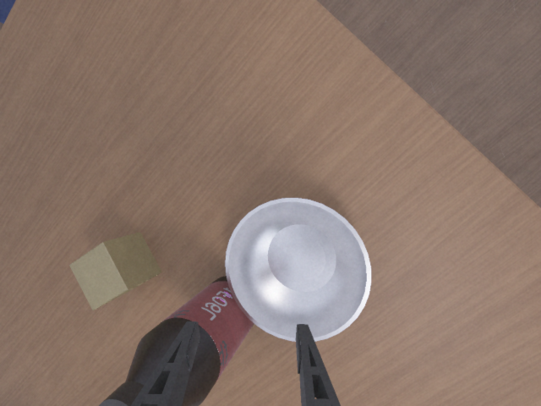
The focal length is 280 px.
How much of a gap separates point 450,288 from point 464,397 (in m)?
0.09

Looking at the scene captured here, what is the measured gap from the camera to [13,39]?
32.6cm

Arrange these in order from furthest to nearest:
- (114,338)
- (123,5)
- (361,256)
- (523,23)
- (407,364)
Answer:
1. (523,23)
2. (114,338)
3. (123,5)
4. (407,364)
5. (361,256)

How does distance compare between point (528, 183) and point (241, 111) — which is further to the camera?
point (528, 183)

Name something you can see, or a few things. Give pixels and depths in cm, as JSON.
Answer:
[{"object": "bottle", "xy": [212, 348], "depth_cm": 18.7}, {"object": "bowl", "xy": [297, 268], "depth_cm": 25.5}, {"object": "block", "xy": [114, 268], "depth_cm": 25.5}]

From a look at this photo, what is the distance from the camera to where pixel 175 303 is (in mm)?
300

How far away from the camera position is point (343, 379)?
10.12 inches

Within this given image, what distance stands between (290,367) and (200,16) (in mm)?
341

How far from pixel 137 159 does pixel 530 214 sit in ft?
1.14

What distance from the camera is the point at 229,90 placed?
0.854ft

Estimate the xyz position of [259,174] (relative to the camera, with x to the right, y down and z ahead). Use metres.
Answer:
(-0.010, -0.026, 0.260)

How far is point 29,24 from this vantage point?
318 millimetres

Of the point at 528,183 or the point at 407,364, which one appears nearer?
the point at 407,364

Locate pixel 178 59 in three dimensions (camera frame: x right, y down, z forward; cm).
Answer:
(-8.8, -13.8, 27.1)

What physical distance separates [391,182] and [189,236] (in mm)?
197

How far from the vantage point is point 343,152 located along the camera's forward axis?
9.37 inches

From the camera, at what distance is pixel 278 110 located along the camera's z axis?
0.25 metres

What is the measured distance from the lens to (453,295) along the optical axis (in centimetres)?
22.5
